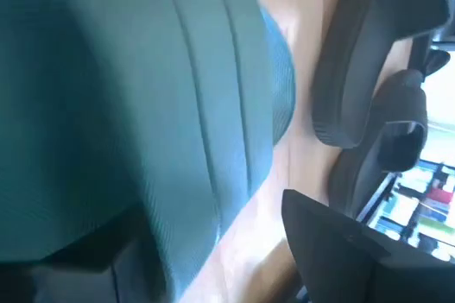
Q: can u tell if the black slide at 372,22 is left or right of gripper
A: Right, that's it.
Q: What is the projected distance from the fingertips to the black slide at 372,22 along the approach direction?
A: Around 14.7 centimetres to go.
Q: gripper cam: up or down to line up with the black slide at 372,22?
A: Up, toward the black slide at 372,22.
